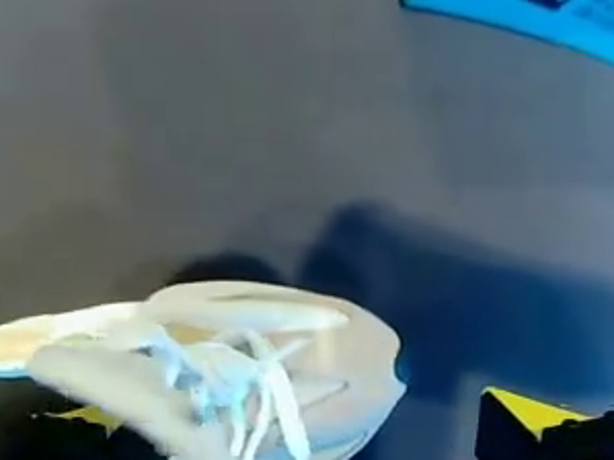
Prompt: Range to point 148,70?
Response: 23.1 cm

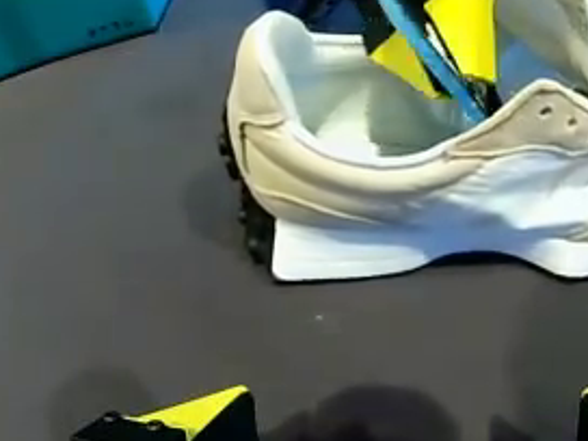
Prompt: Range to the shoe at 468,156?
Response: 15.6 cm

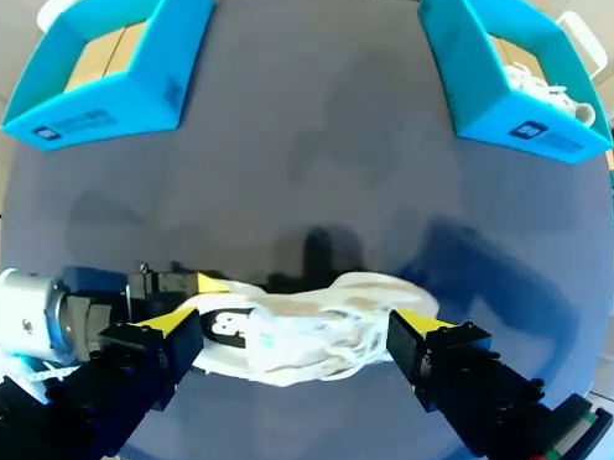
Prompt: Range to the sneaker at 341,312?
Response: 21.4 cm

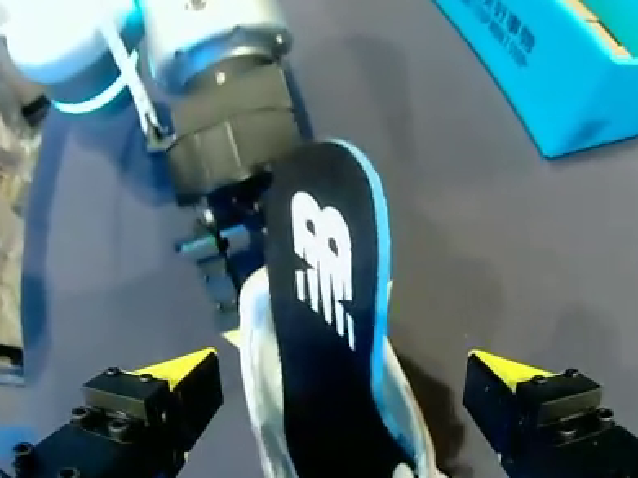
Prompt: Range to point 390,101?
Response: 32.5 cm

